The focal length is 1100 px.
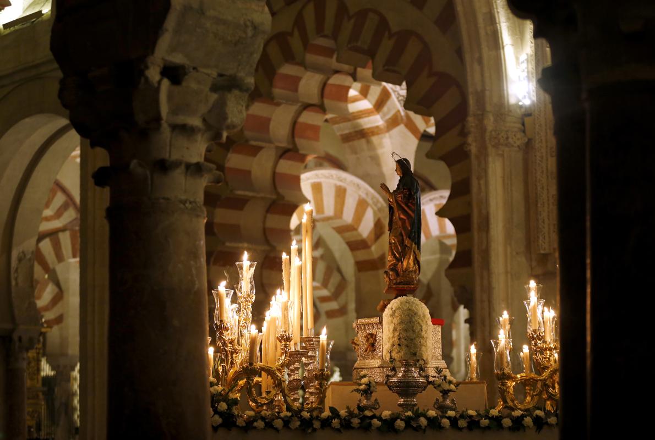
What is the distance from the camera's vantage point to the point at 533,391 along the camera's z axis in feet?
23.3

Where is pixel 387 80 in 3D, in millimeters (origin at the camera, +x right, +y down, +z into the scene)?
(556, -1288, 10180)

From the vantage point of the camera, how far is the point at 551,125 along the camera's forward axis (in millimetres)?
8836

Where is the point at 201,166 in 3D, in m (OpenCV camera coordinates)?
(-0.52, -0.22, 4.54)

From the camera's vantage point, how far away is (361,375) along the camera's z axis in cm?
705

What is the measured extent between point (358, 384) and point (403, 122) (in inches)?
267

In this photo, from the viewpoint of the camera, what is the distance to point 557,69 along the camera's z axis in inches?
135

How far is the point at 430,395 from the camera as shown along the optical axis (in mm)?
7473

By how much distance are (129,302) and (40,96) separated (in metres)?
5.54

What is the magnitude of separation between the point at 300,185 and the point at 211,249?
109 cm

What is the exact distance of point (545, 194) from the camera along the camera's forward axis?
8742 millimetres

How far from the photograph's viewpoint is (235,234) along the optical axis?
10.7 meters

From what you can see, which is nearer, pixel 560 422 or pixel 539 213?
pixel 560 422

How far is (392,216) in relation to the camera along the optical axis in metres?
7.59

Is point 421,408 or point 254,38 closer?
point 254,38

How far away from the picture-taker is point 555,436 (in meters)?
6.60

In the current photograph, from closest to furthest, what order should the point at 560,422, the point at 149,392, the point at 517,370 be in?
the point at 560,422 → the point at 149,392 → the point at 517,370

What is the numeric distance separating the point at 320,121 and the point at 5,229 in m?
3.21

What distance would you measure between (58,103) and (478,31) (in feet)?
11.7

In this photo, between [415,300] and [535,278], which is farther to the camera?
[535,278]

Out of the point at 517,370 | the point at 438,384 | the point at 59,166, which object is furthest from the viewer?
the point at 59,166

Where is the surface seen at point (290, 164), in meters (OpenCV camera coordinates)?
(-0.37, -0.55, 10.95)

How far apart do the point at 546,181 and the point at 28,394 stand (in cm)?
762
